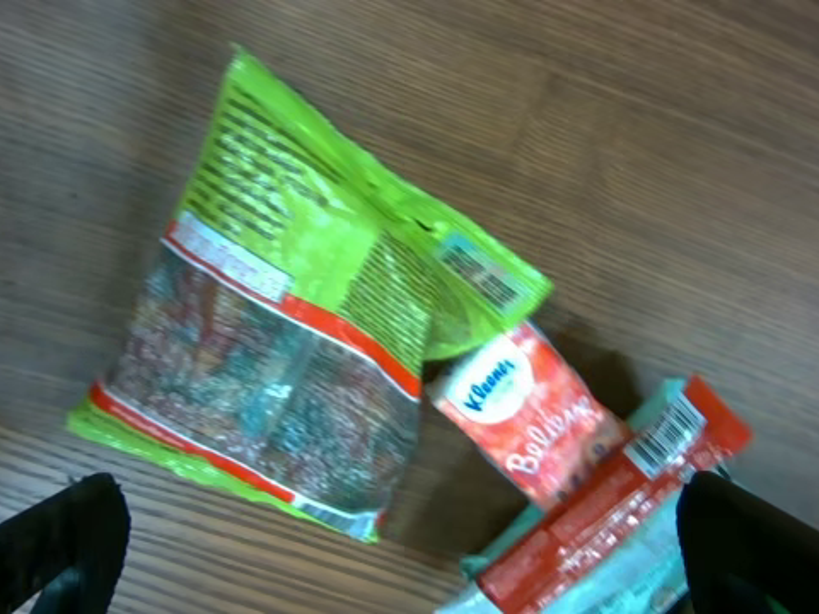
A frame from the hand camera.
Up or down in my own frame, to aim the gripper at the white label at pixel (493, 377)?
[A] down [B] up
A
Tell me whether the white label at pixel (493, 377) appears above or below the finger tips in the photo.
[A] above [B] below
A
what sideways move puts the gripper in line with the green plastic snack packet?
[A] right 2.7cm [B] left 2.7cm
B
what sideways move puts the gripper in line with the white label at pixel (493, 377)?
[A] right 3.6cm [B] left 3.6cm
A
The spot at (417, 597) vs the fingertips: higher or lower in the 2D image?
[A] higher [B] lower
B
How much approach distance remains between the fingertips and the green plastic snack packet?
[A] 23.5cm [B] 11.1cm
B
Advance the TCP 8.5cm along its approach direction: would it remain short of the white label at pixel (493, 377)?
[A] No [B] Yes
B
